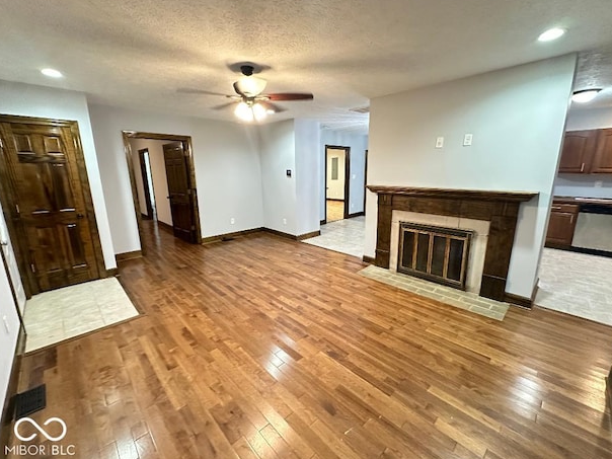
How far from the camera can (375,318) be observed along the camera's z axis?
8.74ft

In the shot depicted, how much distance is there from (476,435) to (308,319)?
1529 mm

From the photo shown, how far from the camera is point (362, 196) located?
8053mm

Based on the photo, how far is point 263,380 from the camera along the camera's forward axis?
194 cm

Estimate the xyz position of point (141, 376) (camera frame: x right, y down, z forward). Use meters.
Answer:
(-1.22, 1.09, 2.01)

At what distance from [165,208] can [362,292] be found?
18.1 ft

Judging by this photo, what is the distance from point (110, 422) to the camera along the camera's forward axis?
1660 millimetres

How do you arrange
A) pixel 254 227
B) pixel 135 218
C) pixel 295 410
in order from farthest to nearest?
1. pixel 254 227
2. pixel 135 218
3. pixel 295 410

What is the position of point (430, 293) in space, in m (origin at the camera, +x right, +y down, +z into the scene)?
(1.49, 0.76, 3.14)

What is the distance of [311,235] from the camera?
5738mm

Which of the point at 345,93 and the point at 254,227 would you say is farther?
the point at 254,227

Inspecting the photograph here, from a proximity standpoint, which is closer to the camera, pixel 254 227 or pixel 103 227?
pixel 103 227

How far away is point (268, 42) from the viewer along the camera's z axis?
2.03 metres

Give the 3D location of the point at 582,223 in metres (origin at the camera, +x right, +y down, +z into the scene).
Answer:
(4.56, -0.10, 4.28)

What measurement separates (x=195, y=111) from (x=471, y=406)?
5048 mm

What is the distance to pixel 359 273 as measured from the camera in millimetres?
3776

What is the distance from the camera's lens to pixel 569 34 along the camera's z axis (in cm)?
189

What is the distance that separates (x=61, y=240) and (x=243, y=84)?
307 cm

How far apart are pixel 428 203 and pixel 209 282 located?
3.02 metres

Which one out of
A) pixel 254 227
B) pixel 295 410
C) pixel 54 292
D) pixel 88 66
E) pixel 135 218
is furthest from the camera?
pixel 254 227

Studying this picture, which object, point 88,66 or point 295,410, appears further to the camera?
point 88,66

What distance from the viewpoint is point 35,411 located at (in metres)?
1.73

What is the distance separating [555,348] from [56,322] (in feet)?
15.1
